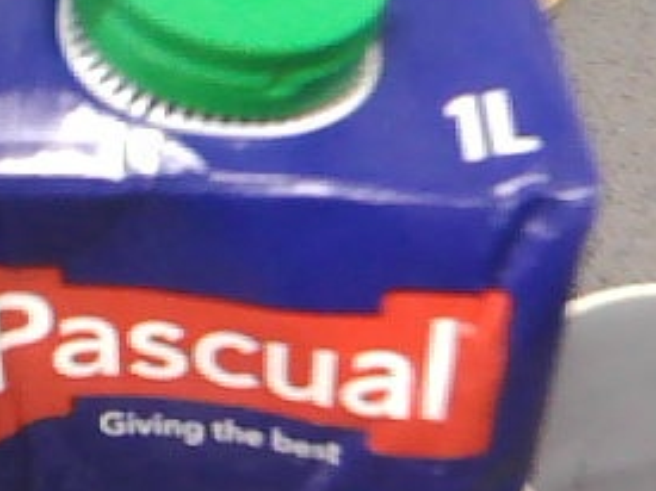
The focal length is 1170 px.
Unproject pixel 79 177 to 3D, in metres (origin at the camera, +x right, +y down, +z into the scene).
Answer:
(-0.021, -0.006, 0.100)

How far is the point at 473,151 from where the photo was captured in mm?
105

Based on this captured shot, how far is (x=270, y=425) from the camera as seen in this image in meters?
0.12

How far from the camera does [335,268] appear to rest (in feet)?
0.35

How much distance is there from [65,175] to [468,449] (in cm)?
4.9

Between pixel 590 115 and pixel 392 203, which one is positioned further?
pixel 590 115

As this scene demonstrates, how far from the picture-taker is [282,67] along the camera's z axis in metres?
0.10

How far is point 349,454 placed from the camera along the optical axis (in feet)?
0.40

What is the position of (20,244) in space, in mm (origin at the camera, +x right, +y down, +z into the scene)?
(-27, 0, 104)

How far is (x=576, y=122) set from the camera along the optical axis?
4.30 inches

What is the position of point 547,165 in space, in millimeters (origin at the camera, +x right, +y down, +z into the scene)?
(19, -7, 105)

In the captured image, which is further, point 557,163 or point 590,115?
point 590,115

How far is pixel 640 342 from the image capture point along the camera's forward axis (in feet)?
0.79

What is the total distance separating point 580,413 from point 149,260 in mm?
160

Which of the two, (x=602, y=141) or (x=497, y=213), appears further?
(x=602, y=141)

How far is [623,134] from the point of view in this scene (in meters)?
0.45

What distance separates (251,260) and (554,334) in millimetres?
31

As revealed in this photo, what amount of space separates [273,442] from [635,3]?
459mm

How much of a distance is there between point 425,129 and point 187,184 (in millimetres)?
22

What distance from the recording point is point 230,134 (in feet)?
0.34
